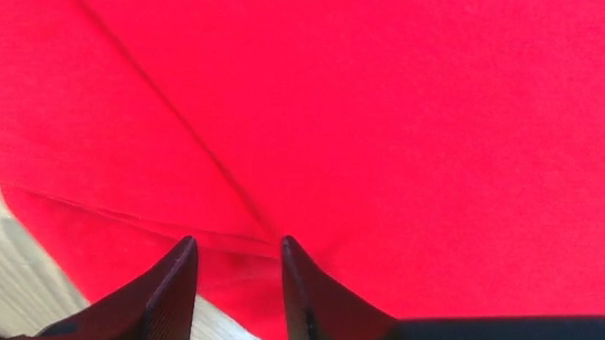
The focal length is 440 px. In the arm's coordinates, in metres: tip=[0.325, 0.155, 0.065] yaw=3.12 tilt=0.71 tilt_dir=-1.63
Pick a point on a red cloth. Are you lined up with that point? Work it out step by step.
Red cloth: at (375, 92)
Going straight down, the gripper lands at: (238, 225)
Gap right in the image ≈ 0.061 m
Gap up in the image ≈ 0.053 m
Image right, in the arm's axes = (cos(yaw), sin(yaw)) = (cos(3.12), sin(3.12)) = (-1.000, 0.022)
Image up, in the arm's axes = (-sin(yaw), cos(yaw)) = (-0.022, -1.000)
Move = gap right * image right + gap up * image up = 0.061 * (-1.000, 0.022) + 0.053 * (-0.022, -1.000) = (-0.062, -0.052) m
Target = tip + move = (0.325, 0.155) + (-0.062, -0.052) = (0.263, 0.103) m
Distance to move = sqrt((-0.062)^2 + (-0.052)^2) = 0.081 m
Lined up (within 0.02 m)? 0.081 >= 0.02, so no
